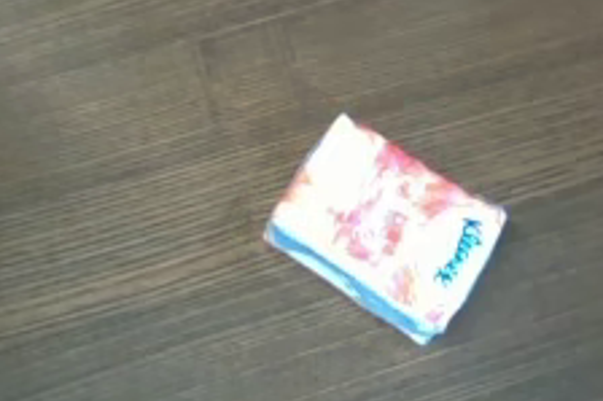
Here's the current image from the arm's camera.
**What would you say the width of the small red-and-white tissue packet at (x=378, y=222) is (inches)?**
Around 2.9 in.

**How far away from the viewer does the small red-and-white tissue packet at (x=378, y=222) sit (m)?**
Around 0.316 m.

